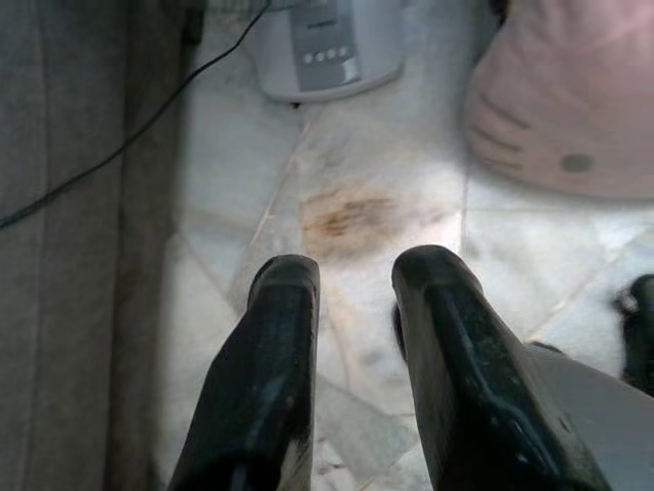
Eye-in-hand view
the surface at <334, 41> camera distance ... 24.0 inches
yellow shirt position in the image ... no yellow shirt in this image
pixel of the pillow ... <572, 102>
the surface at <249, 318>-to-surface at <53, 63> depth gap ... 11.2 inches
